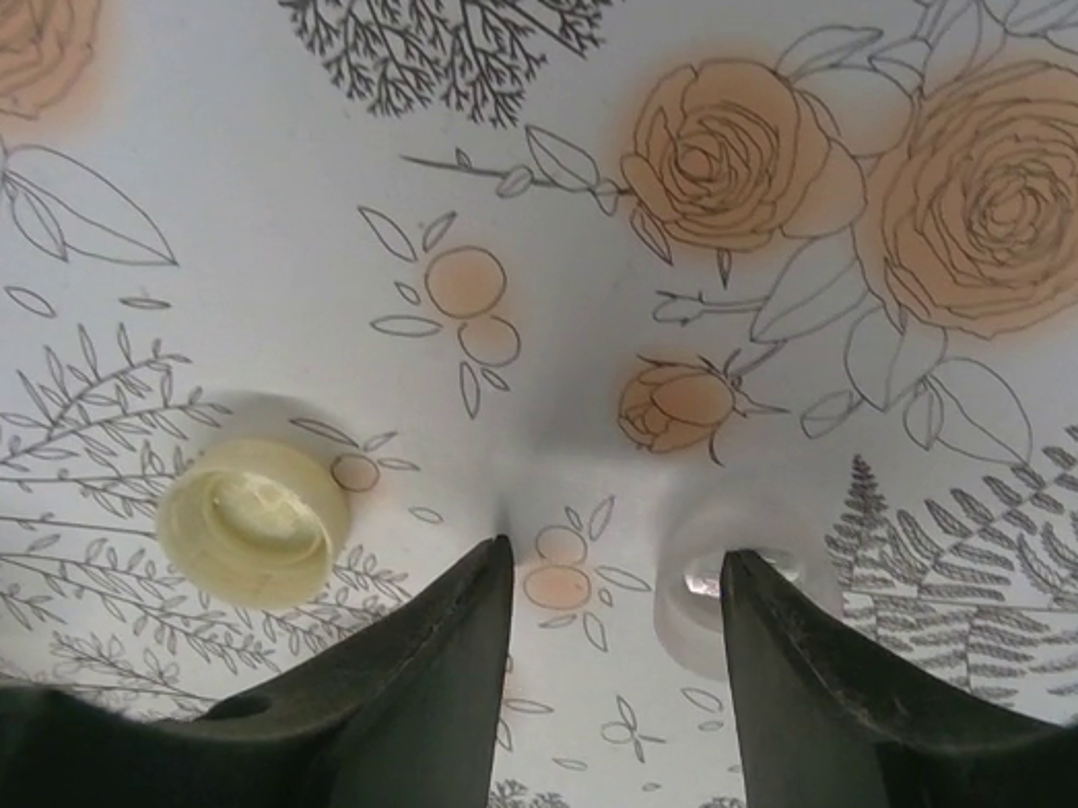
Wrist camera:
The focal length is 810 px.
**Question:** Before I do anything, I need to know how wide the pale yellow plastic cap near <256, 516> is. [cm] No need to be exact.
**Answer:** I'd say 3 cm.

**Question:** distance from camera to the pale yellow plastic cap near <256, 516> (cm)? No need to be exact.
**Answer:** Approximately 15 cm.

